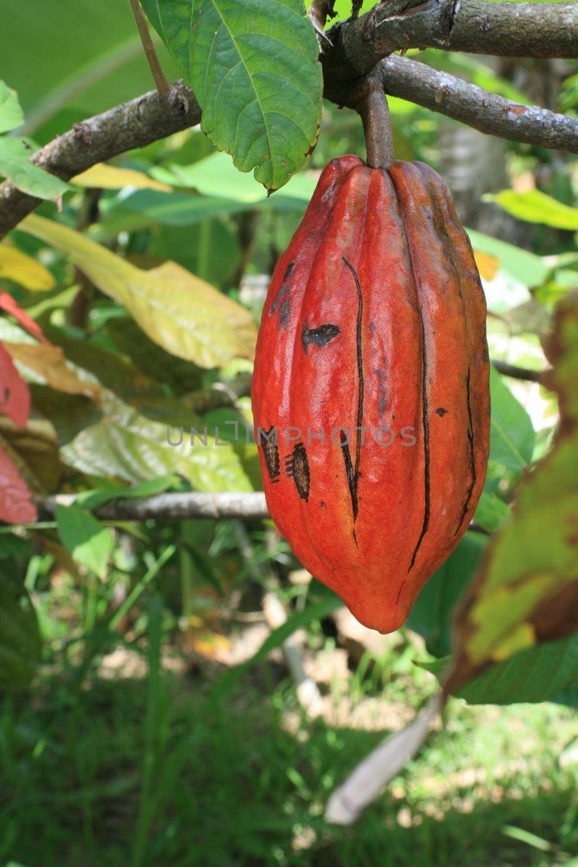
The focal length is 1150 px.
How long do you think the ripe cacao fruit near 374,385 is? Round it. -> I'd put the ripe cacao fruit near 374,385 at 16 centimetres.
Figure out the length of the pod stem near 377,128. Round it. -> around 3 centimetres
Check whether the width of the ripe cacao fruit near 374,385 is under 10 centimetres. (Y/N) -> Y
